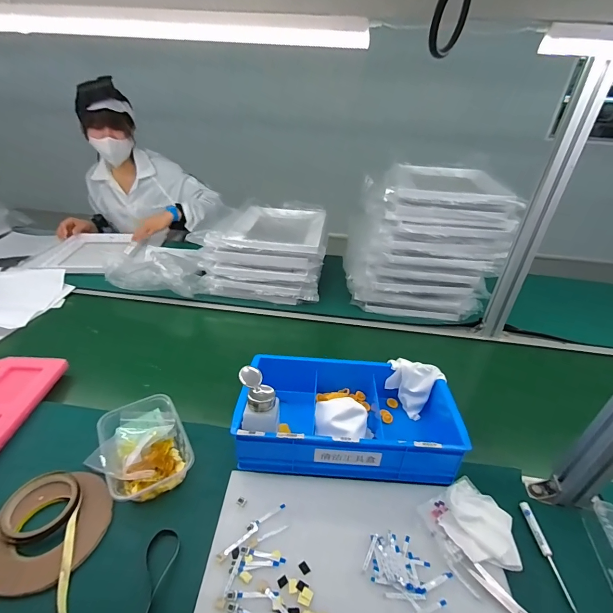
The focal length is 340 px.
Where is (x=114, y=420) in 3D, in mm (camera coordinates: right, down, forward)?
(-318, 192, 564)

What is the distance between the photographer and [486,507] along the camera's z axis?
0.46 m

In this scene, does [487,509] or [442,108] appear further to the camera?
[442,108]

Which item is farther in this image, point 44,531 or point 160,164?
point 160,164

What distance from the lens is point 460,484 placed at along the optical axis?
49.4 cm

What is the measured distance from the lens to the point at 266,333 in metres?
1.00

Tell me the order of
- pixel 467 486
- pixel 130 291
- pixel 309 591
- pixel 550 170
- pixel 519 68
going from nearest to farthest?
pixel 309 591
pixel 467 486
pixel 550 170
pixel 130 291
pixel 519 68

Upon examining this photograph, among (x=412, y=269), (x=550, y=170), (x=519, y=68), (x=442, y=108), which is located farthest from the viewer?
(x=442, y=108)

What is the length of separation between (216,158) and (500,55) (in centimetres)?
117.3

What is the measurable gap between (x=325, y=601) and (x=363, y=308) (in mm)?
688

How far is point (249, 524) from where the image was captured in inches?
17.90

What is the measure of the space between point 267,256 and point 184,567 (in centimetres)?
68.5

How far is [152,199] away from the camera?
53.98 inches

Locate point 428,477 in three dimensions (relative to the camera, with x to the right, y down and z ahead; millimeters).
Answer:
(189, 264, 504)

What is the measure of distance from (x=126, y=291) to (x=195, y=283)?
197 mm

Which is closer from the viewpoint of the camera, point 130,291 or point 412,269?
point 412,269

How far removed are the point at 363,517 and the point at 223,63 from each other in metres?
1.62

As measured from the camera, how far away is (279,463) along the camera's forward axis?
517mm

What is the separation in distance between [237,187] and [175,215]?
547 mm

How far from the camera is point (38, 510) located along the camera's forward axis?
47.5 centimetres

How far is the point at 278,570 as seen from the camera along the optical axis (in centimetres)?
40.8

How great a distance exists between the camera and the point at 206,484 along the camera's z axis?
51.9cm

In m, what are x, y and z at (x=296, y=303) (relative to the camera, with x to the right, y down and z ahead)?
(-0.028, -0.004, 0.969)
